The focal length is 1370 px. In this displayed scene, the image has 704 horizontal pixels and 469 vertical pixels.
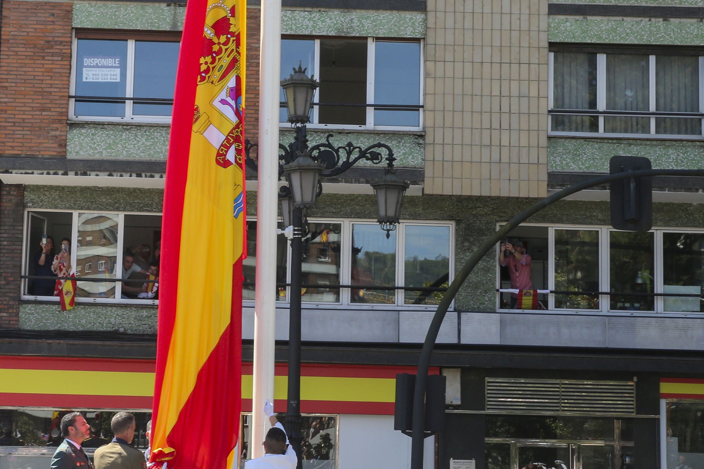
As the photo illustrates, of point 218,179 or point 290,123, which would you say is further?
point 290,123

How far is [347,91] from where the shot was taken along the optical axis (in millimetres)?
24018

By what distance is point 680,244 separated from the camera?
24554 millimetres

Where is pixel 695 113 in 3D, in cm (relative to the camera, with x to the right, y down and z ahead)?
(597, -211, 2419)

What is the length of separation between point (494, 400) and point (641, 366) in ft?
8.30

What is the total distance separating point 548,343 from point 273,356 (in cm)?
1298

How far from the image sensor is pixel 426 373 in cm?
1662

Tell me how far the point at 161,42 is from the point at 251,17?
1.96m

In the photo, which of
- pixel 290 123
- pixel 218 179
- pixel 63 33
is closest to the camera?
pixel 218 179

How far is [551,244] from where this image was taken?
24.4 metres

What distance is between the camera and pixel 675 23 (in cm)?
2427

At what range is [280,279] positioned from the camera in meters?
24.0

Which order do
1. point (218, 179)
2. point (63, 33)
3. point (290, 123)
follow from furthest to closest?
point (63, 33) → point (290, 123) → point (218, 179)

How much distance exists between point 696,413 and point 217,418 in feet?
48.1

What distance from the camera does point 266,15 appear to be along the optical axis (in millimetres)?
11706

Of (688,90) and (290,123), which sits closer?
(290,123)

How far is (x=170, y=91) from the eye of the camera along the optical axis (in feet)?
77.8

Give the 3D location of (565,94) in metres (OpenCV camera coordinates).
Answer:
(3.76, -2.47, 24.37)

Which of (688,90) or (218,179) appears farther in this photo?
(688,90)

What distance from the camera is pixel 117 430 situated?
426 inches

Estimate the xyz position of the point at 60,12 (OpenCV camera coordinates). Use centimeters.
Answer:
(-505, -385, 2354)

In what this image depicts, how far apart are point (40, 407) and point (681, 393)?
424 inches

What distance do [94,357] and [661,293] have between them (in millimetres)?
9795
